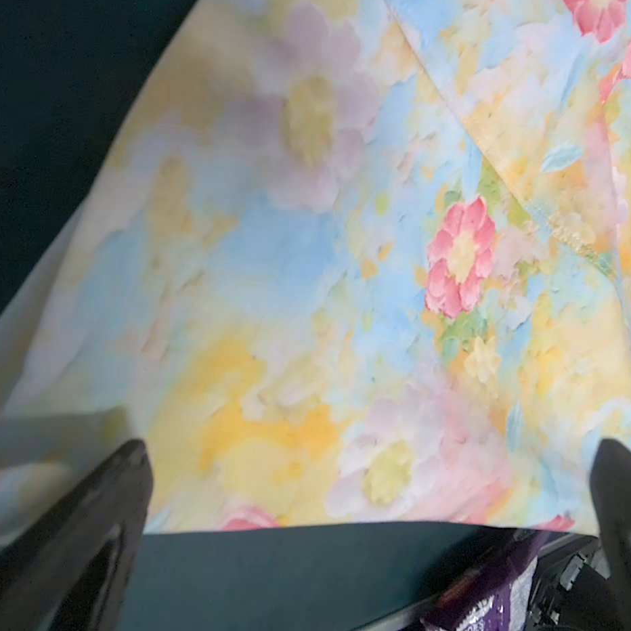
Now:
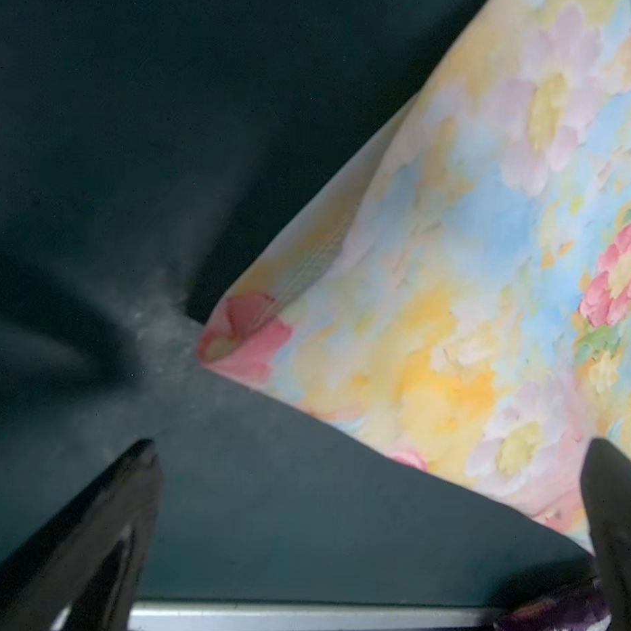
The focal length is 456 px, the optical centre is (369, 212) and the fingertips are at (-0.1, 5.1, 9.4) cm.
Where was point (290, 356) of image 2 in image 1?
[11, 498]
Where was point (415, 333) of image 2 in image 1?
[210, 393]
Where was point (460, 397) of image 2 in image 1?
[295, 440]
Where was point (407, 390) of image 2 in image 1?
[221, 452]
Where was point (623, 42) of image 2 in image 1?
[384, 30]
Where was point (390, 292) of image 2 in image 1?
[148, 371]
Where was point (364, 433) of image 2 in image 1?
[175, 522]
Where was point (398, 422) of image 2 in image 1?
[219, 488]
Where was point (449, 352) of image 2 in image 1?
[267, 396]
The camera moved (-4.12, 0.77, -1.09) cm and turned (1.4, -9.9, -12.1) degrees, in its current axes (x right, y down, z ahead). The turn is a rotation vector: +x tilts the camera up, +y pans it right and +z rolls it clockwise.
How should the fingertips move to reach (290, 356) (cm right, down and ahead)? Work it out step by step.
Same point in image 1: (11, 498)
Lens distortion: small
With the camera's turn undone = (11, 498) rotated by (-1.4, 9.9, 12.1) degrees = (75, 413)
Shift in x = 75 - 290 = -215 px
Pixels from centre = 75 - 369 = -294 px
Depth = (focal length * move right - pixels from centre * move ahead) / shift = (456 * (-4.12) - (-294) * (-1.09)) / (-215) = (-1878.72 - 320.46) / (-215) = -2199.18 / (-215) = 10.2 cm
Right of the camera ~ -1.8 cm
Down from the camera ~ 3.0 cm
Offset = (right, down, depth) - fingertips = (-1.8, 3.0, 10.2) - (-0.1, 5.1, 9.4) = (-1.7, -2.1, 0.8) cm
Is that point where the fingertips would close? no
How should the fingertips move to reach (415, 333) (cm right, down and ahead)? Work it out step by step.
Same point in image 1: (210, 393)
Lens distortion: small
With the camera's turn undone = (210, 393) rotated by (-1.4, 9.9, 12.1) degrees = (259, 369)
Shift in x = 259 - 415 = -156 px
Pixels from centre = 259 - 369 = -110 px
Depth = (focal length * move right - pixels from centre * move ahead) / shift = (456 * (-4.12) - (-110) * (-1.09)) / (-156) = (-1878.72 - 119.9) / (-156) = -1998.62 / (-156) = 12.8 cm
Right of the camera ~ 1.3 cm
Down from the camera ~ 3.2 cm
Offset = (right, down, depth) - fingertips = (1.3, 3.2, 12.8) - (-0.1, 5.1, 9.4) = (1.4, -1.9, 3.4) cm
Is that point where the fingertips would close? no
